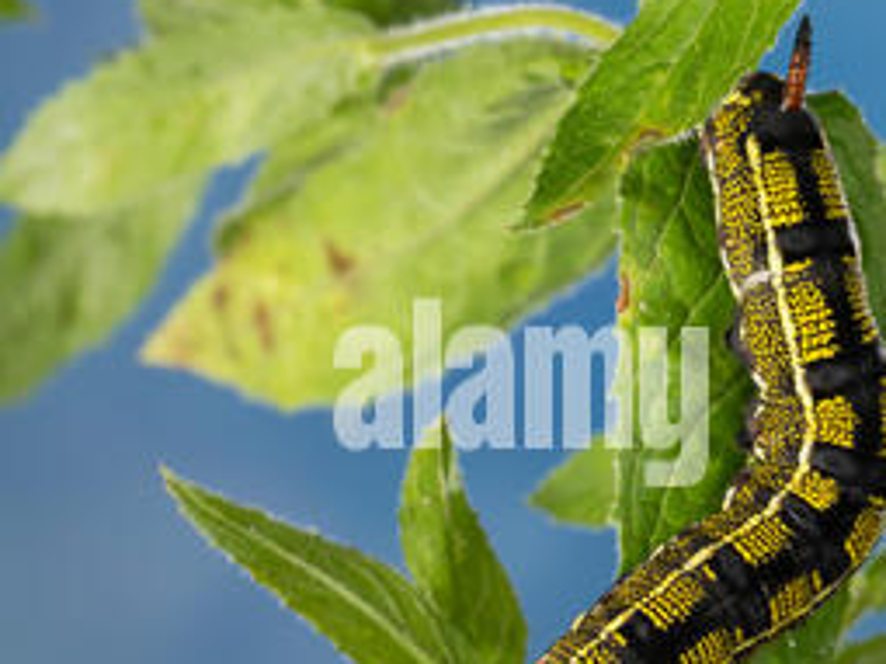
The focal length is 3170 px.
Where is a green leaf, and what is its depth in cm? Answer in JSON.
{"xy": [390, 238], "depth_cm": 24.4}
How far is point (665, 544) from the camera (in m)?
0.178
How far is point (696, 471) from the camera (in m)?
0.181
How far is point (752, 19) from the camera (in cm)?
16.4
